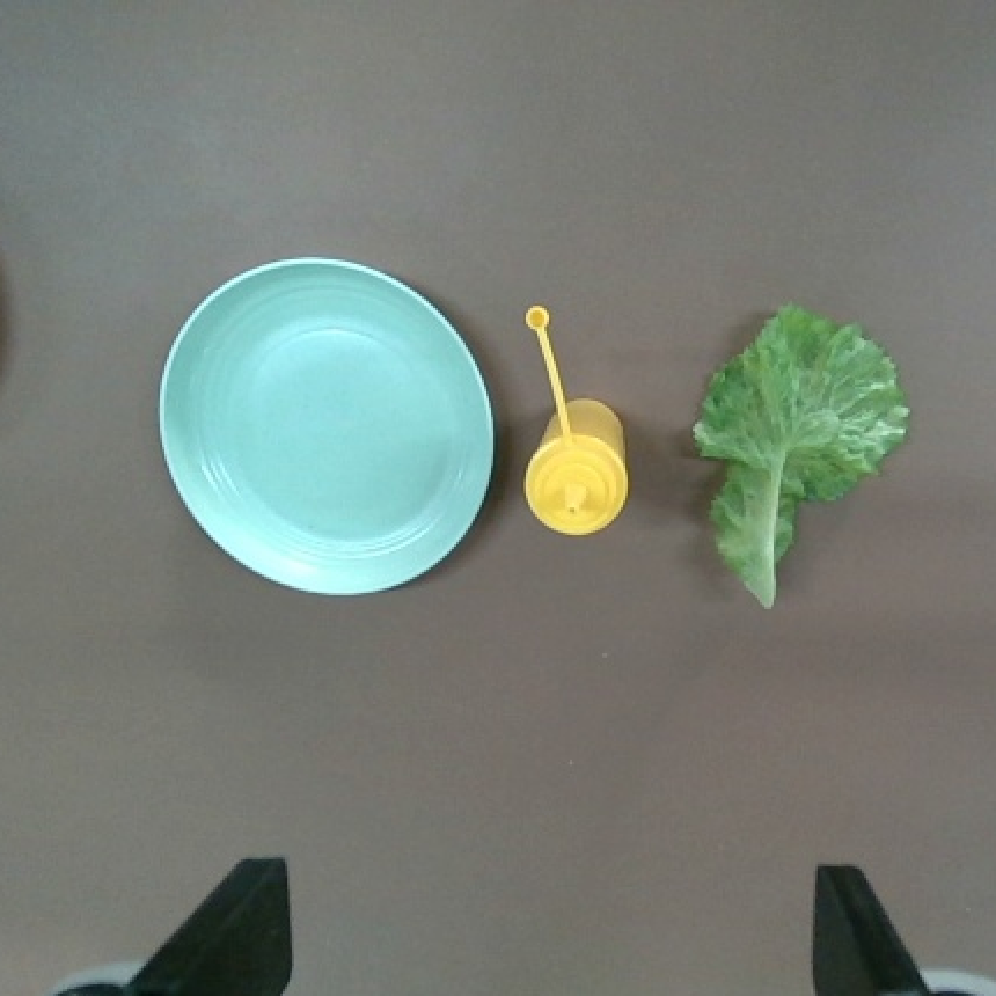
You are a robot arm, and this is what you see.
(1) Please report the left/right offset of the green lettuce leaf located at [807, 411] from the gripper. Give it in inches.
Solution: right 4.9 inches
(2) What's the gripper-frame vertical offset between the gripper's line and the yellow squeeze bottle located at [575, 473], in inches?
Solution: up 2.8 inches
(3) How far the fingers are from the mint green plate located at [327, 434], in inches?
Solution: 17.4 inches
(4) Estimate depth: the yellow squeeze bottle located at [575, 473]. Give it in inches.
Solution: 16.0 inches
(5) how far forward along the gripper's axis is the green lettuce leaf located at [807, 411] relative to the finger tips
Give it in inches.
Solution: 14.9 inches
